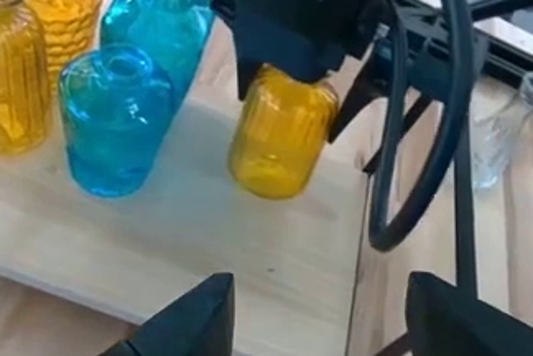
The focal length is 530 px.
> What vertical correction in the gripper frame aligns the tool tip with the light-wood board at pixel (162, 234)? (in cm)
Down 8.8 centimetres.
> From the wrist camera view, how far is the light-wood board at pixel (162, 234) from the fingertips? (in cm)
27.2 centimetres.
